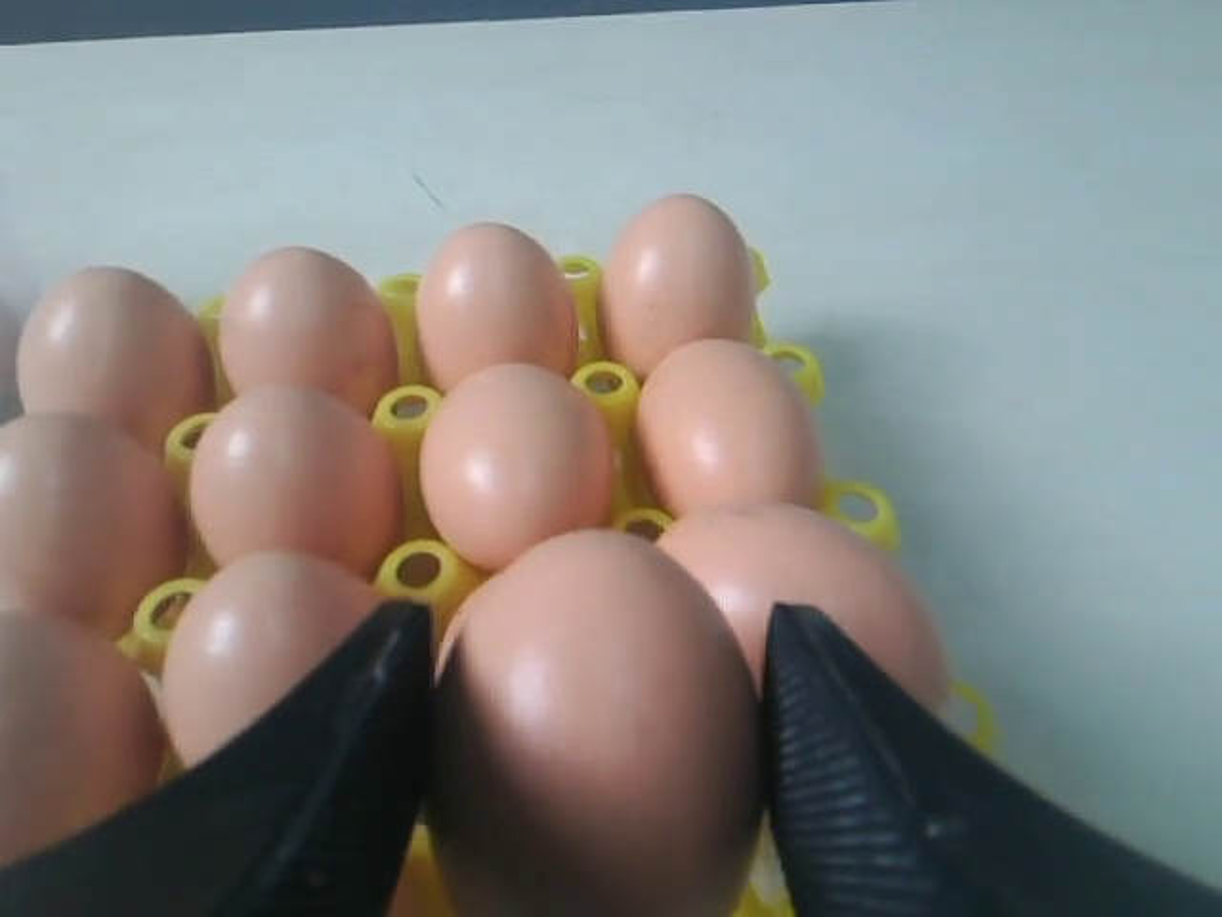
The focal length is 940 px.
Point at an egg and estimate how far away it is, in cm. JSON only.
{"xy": [596, 749], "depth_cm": 9.7}
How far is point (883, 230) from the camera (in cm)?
35.1
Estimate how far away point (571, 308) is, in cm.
24.3
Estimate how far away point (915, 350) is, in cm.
31.0
